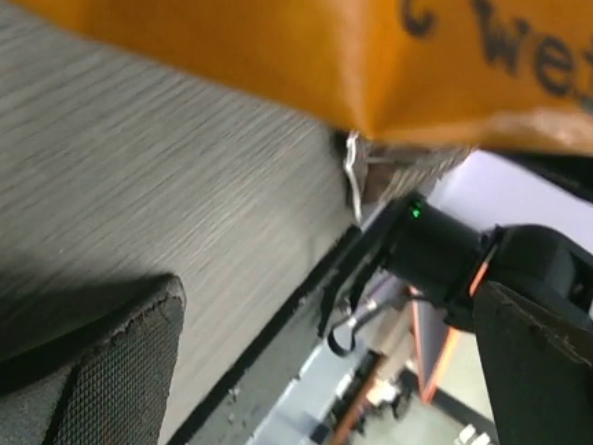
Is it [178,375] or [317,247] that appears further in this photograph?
[317,247]

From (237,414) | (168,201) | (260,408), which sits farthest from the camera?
(260,408)

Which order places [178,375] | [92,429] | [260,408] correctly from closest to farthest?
[92,429] < [178,375] < [260,408]

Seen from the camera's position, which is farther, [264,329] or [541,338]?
[264,329]

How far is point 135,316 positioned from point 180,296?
2.8 centimetres

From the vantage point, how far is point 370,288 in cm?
40.3

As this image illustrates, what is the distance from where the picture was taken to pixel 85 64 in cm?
8.5

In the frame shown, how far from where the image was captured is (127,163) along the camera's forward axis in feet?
0.348

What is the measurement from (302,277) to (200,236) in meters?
0.131

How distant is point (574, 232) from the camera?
2.240 feet

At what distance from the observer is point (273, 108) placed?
0.148 m

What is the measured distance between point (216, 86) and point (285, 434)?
0.471 m

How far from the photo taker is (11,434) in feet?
0.222

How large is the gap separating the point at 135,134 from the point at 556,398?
0.290 ft

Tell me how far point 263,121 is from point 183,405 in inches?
4.93

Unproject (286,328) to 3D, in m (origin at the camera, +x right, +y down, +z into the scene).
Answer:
(-0.005, 0.060, 0.309)

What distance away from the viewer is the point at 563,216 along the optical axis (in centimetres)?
68.0

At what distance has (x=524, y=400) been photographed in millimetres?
101

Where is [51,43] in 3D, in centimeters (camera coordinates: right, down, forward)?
(-3.4, -2.5, 7.7)

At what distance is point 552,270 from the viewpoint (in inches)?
13.81

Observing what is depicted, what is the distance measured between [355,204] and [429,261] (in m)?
0.131

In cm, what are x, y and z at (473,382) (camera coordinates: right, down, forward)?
(125.4, 112.8, 371.0)

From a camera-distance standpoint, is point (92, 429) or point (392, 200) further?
point (392, 200)
